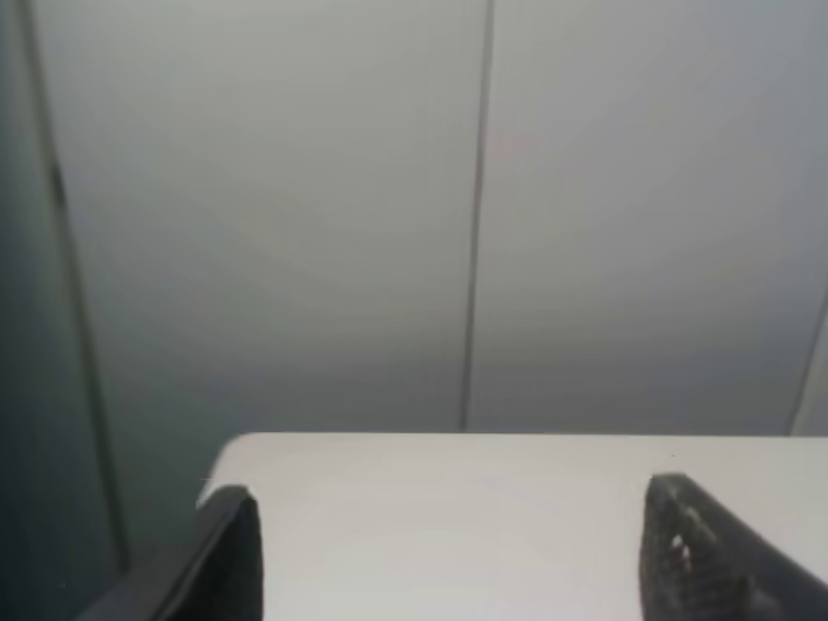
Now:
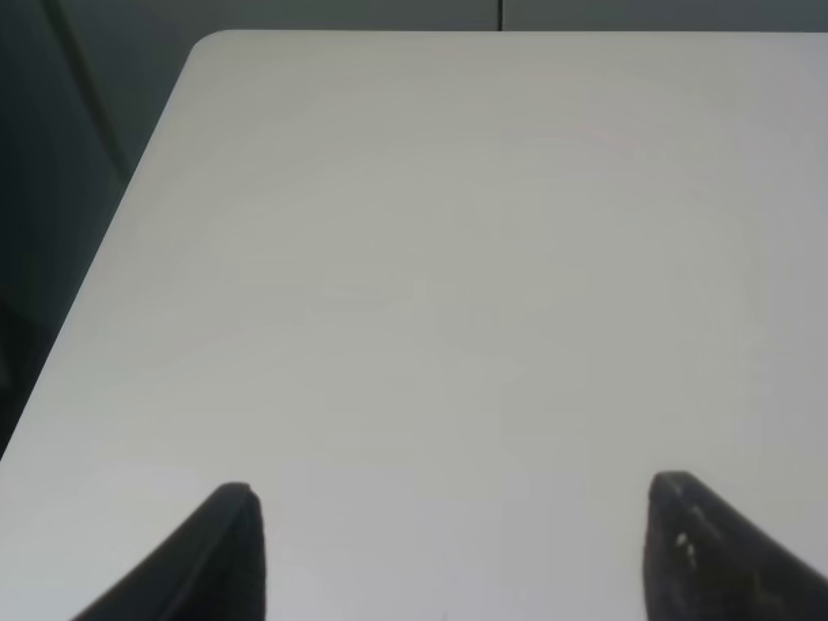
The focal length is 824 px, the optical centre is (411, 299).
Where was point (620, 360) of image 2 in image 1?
out of view
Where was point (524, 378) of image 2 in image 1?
out of view
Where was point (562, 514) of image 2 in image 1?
out of view
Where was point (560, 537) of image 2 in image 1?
out of view
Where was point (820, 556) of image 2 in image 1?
out of view
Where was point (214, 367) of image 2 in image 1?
out of view
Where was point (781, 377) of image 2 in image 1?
out of view
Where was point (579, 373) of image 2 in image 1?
out of view
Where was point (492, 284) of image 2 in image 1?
out of view
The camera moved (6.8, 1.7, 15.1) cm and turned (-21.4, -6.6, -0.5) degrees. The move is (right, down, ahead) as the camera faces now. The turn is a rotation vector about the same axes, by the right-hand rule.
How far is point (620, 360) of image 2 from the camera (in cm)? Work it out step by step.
Same point in image 1: out of view, so can't triangulate
Depth by eye ≈ 43.6 cm
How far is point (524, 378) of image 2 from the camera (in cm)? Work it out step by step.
Same point in image 1: out of view, so can't triangulate
Depth by eye ≈ 43.1 cm
